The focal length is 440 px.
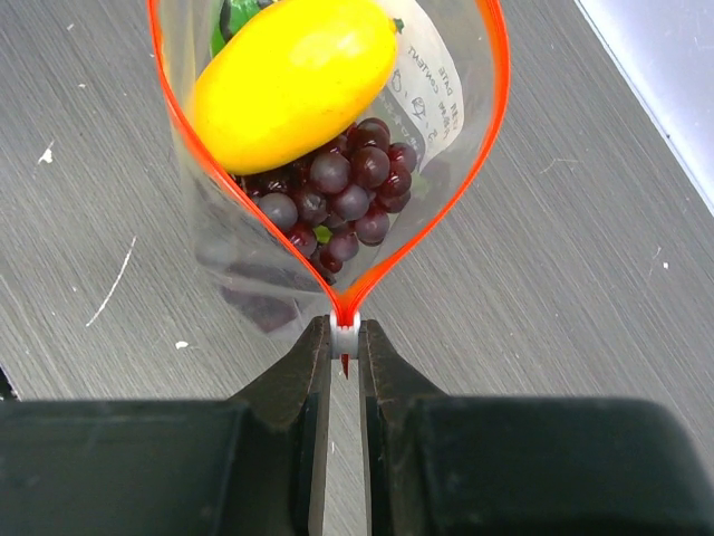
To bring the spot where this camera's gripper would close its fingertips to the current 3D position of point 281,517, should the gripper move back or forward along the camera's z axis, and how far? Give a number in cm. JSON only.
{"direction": "back", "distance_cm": 8.9}

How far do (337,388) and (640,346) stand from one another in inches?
13.16

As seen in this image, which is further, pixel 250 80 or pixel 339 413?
pixel 339 413

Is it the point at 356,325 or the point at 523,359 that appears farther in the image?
the point at 523,359

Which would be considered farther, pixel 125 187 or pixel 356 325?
pixel 125 187

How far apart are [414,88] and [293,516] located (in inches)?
7.03

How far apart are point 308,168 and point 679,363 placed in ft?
1.59

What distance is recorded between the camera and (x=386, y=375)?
0.09 metres

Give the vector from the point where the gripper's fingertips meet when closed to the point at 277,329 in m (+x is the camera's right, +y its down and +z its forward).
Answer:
(-0.060, 0.030, 0.221)

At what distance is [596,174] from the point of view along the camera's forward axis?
493mm

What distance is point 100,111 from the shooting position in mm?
371

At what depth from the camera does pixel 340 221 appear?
0.733 ft

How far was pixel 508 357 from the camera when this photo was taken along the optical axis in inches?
16.68

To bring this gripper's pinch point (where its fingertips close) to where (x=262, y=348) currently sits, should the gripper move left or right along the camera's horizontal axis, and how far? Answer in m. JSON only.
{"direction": "left", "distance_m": 0.072}

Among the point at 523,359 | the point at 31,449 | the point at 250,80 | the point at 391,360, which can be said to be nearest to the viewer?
the point at 31,449

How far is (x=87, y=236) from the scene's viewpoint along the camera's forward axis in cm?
35.1

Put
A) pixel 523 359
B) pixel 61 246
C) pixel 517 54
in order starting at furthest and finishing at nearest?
1. pixel 517 54
2. pixel 523 359
3. pixel 61 246

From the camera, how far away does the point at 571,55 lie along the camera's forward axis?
20.37 inches

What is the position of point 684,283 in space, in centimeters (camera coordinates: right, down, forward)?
(38.1, 1.1, 49.6)

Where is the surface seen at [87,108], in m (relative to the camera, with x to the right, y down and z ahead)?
(-0.224, -0.140, 0.369)

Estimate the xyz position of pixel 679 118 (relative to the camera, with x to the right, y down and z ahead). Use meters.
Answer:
(0.402, -0.188, 0.530)

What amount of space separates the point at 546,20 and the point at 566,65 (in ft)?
0.20

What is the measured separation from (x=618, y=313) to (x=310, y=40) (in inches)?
17.46

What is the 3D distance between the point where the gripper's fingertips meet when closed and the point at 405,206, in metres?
0.10

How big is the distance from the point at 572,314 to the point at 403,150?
33.0 cm

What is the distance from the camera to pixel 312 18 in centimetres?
17.1

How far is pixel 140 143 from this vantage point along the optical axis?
1.228ft
